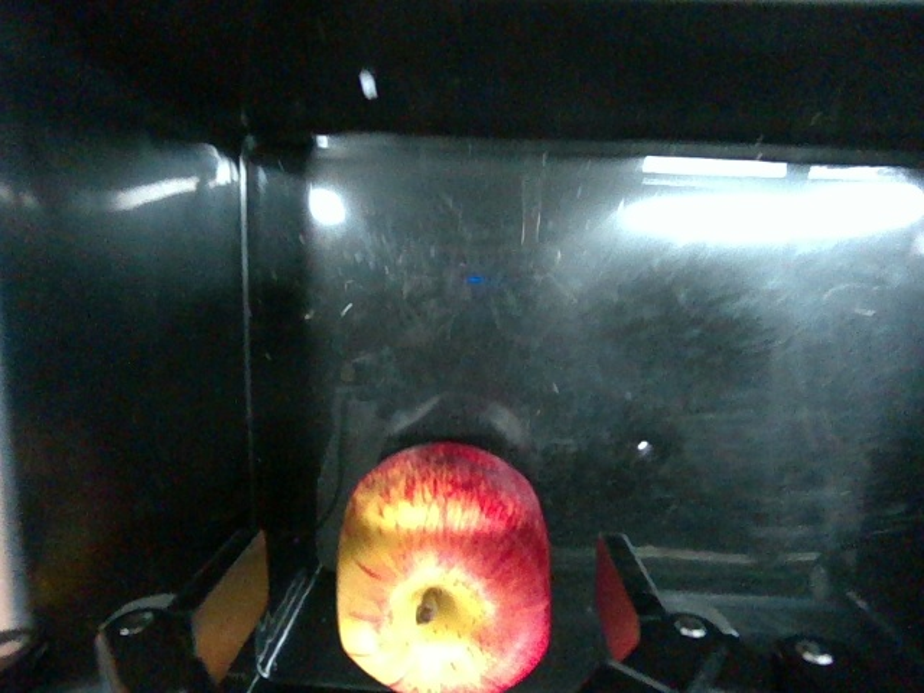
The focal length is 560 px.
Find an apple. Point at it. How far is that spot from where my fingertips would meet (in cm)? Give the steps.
Where the fingertips would meet: at (431, 564), depth: about 16.4 cm
Apple: at (443, 591), depth: about 14.9 cm
Forward = object depth - fingertip depth = 14.9 - 16.4 = -1.5 cm
Right of the fingertips: about 0.4 cm
Down from the fingertips: about 0.1 cm
Straight-line distance = sqrt(forward^2 + right^2 + down^2) = sqrt((-1.5)^2 + 0.4^2 + 0.1^2) = 1.6 cm
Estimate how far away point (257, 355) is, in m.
0.208
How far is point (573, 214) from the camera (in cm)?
19.3
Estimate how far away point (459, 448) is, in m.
0.193
